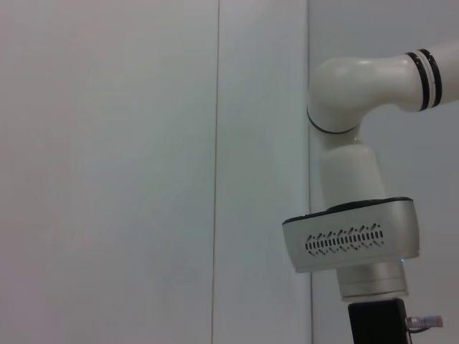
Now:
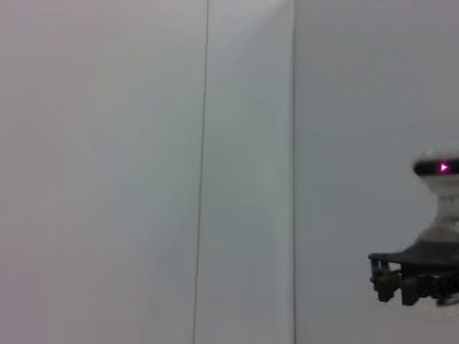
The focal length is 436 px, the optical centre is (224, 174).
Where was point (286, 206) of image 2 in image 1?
[300, 176]
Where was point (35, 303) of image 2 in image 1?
[65, 260]
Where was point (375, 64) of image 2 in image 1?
[389, 34]
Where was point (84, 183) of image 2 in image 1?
[105, 154]
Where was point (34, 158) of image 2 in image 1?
[59, 132]
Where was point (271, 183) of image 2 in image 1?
[285, 155]
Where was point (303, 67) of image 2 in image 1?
[317, 40]
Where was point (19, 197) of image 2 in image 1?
[48, 166]
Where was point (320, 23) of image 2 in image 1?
out of view
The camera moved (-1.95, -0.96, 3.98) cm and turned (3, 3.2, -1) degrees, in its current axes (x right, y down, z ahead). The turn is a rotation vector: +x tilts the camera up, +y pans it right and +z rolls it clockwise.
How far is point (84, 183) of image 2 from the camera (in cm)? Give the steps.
Match in image 1: (105, 154)
Lens distortion: small
With the camera's turn undone = (105, 154) rotated by (-3, -3.2, 1) degrees = (79, 174)
Disparity in y = 174 - 183 = -9 px, too small to triangulate
Depth by eye ≈ 51.4 cm
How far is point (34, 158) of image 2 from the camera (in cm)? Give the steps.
Match in image 1: (59, 132)
Lens distortion: small
With the camera's turn undone = (59, 132) rotated by (-3, -3.2, 1) degrees = (32, 151)
Disparity in y = 151 - 158 = -7 px, too small to triangulate
Depth by eye ≈ 46.1 cm
